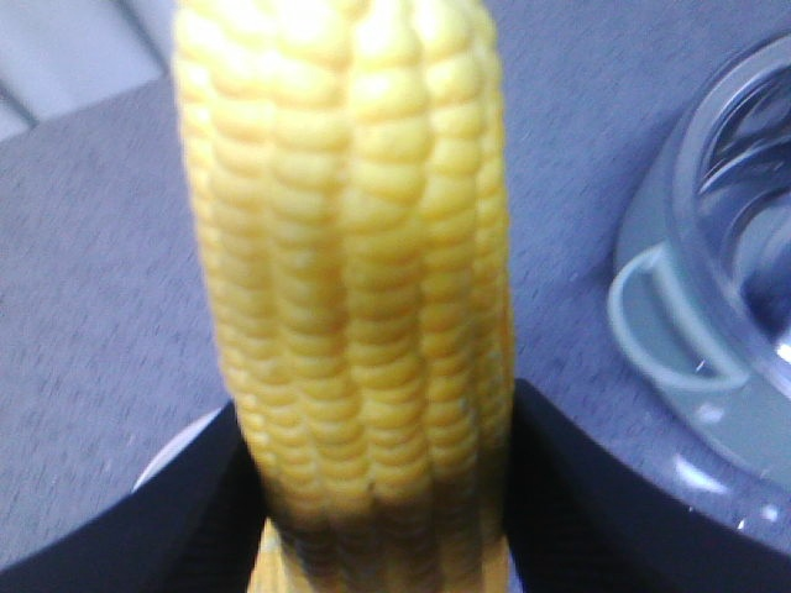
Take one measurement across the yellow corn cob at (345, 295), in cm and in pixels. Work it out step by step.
Actual size ≈ 4.2 cm
Edges: (210, 302), (506, 288)
Size in the image = √((506 - 210)² + (302 - 288)²) = 296 px
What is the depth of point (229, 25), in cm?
6.6
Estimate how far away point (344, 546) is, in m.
0.096
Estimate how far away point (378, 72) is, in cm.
6.7
